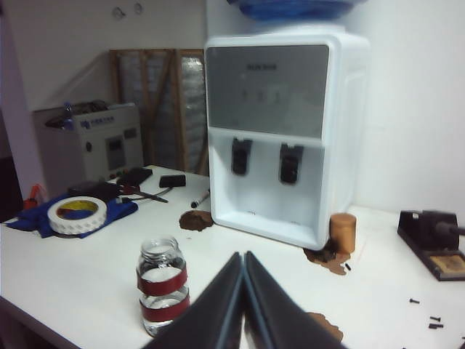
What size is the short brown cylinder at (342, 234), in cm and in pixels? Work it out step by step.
Actual span ≈ 7.4 cm
Opposite edges: (342, 213), (342, 253)
Span in the image = 253 − 213 = 40 px
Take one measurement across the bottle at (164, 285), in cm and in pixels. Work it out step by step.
Actual span ≈ 5.7 cm
Opposite edges: (139, 288), (185, 283)
Span in the image = √((185 − 139)² + (288 − 283)²) = 46 px
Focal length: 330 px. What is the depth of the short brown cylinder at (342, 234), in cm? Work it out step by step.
Depth = focal length × actual span ÷ span in the image = 330 × 7.4 ÷ 40 = 61.0 cm
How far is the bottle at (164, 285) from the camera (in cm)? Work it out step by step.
Depth = focal length × actual span ÷ span in the image = 330 × 5.7 ÷ 46 = 40.9 cm
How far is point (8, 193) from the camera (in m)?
2.836
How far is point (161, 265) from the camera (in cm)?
41.2
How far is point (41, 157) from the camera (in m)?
2.107
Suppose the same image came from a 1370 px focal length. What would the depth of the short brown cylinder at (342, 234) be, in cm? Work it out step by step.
Depth = focal length × actual span ÷ span in the image = 1370 × 7.4 ÷ 40 = 253.4 cm
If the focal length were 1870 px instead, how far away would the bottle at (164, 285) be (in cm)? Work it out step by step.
Depth = focal length × actual span ÷ span in the image = 1870 × 5.7 ÷ 46 = 231.7 cm
